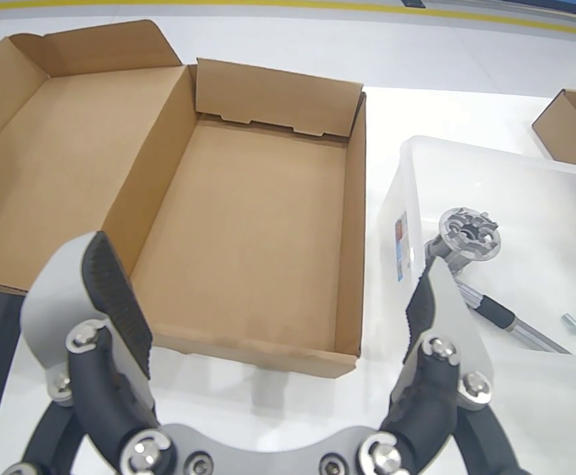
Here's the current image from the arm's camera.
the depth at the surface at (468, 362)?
0.09 m.
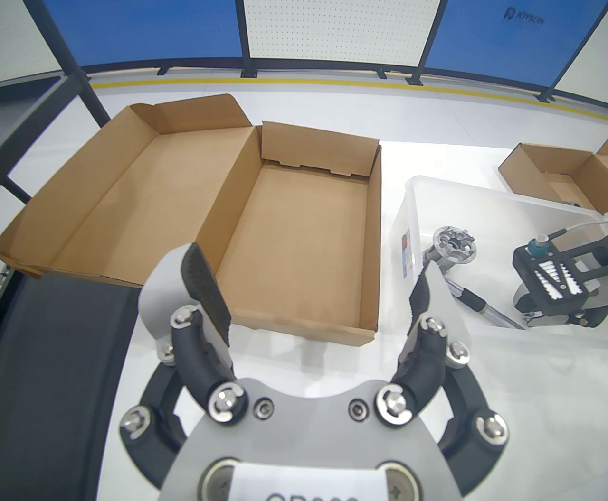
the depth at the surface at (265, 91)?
1.55 m.
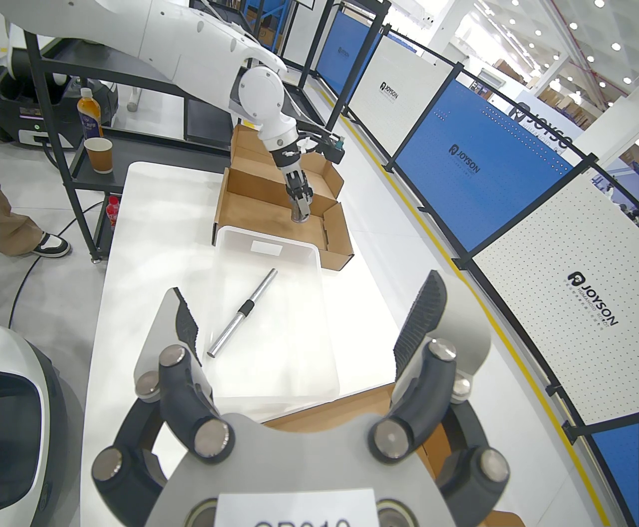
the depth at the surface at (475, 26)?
3.22 m.
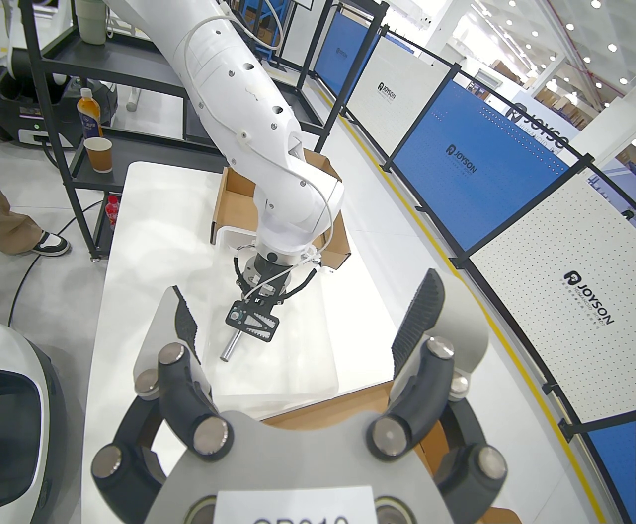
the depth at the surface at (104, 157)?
0.69 m.
